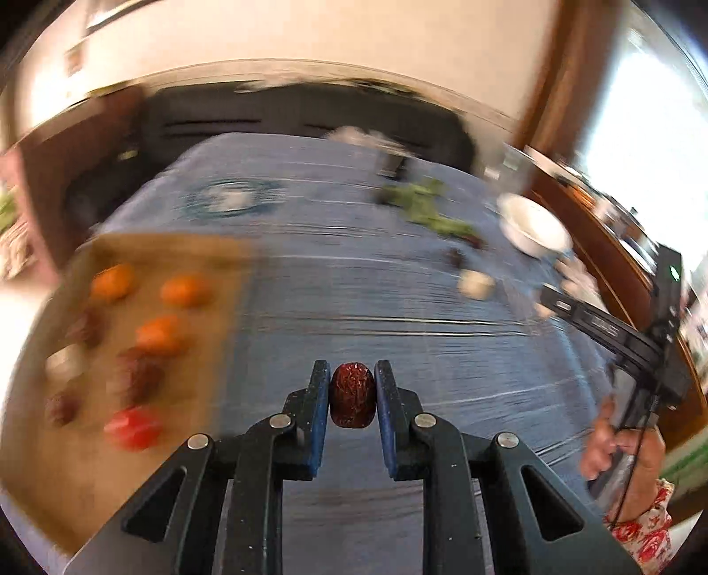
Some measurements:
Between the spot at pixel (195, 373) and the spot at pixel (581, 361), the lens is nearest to the spot at pixel (195, 373).
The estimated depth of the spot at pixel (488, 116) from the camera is 118 cm.
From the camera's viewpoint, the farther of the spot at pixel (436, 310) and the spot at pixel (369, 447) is the spot at pixel (436, 310).
